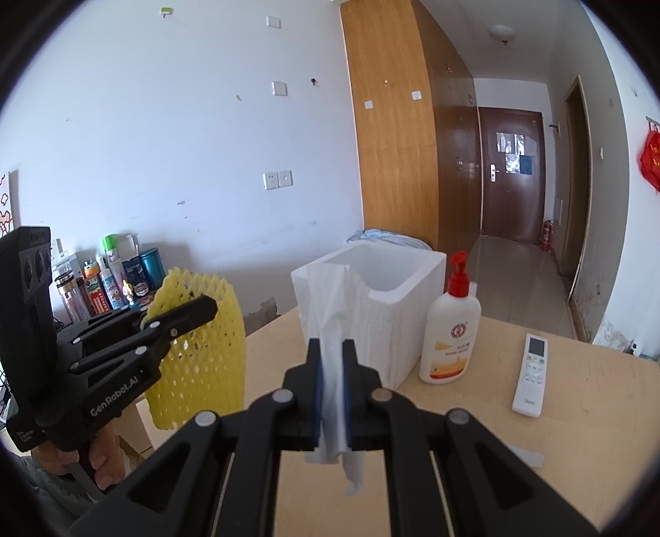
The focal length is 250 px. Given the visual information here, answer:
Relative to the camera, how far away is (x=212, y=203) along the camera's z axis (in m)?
0.983

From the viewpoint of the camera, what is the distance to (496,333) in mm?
412

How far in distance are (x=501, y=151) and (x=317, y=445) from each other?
13.522ft

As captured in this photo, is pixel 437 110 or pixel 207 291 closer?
pixel 207 291

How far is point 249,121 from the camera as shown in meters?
0.995

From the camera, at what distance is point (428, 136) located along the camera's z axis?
1313 mm

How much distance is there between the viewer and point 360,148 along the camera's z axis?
5.395ft

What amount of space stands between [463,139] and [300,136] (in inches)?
66.45

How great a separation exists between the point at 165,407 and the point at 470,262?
9.694 feet

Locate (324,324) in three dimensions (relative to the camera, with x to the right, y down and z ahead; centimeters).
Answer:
(-0.3, 2.1, 12.4)

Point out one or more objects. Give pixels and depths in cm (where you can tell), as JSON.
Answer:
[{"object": "pale wooden tabletop", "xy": [578, 413]}, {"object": "white pump bottle", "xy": [450, 331], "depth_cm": 29.1}, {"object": "white remote control", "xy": [530, 380], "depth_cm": 27.0}, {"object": "white foam sheet", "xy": [334, 388], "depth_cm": 9.3}]

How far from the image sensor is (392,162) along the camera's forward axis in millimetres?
1549

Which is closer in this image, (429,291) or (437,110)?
(429,291)

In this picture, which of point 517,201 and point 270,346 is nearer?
point 270,346

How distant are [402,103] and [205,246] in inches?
57.48

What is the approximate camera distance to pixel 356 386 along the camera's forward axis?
0.084 m

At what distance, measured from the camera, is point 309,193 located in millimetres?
1409

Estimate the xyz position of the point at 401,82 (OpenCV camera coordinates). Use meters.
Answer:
(0.459, -1.294, 1.224)
